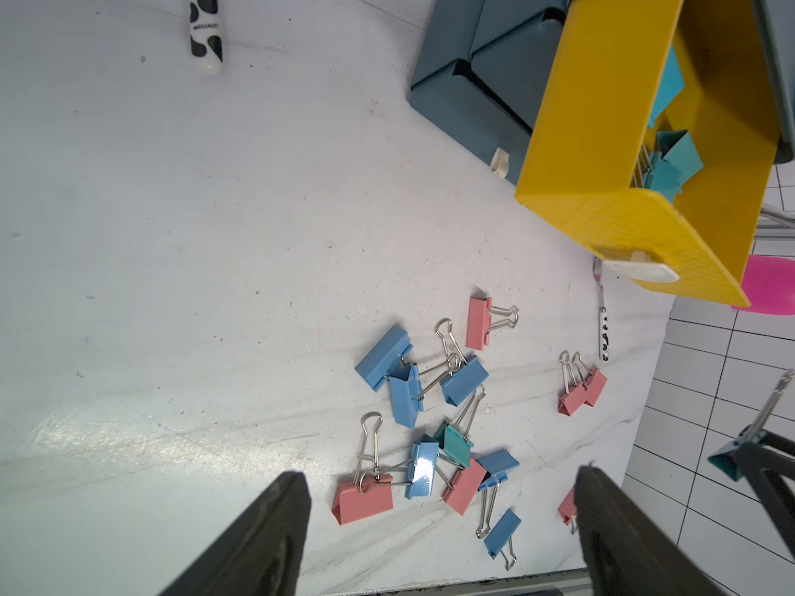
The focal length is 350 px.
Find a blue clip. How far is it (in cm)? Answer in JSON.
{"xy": [380, 364], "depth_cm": 30.1}
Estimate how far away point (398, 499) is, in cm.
35.0
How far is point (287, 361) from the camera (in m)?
0.268
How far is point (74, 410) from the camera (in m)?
0.198
